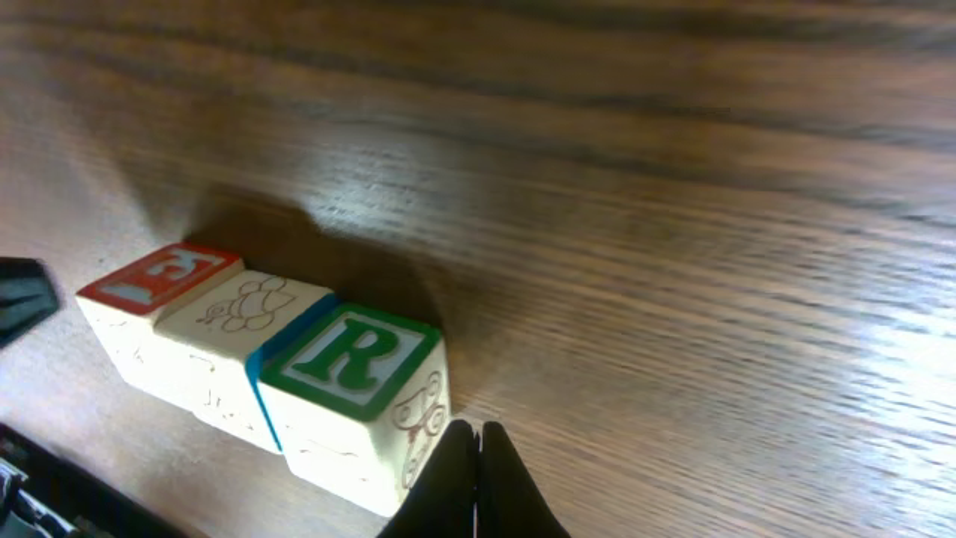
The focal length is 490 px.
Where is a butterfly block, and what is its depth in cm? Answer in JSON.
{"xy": [353, 386], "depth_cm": 9.7}
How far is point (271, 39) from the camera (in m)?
0.094
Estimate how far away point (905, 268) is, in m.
0.064
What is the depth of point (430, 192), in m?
0.094
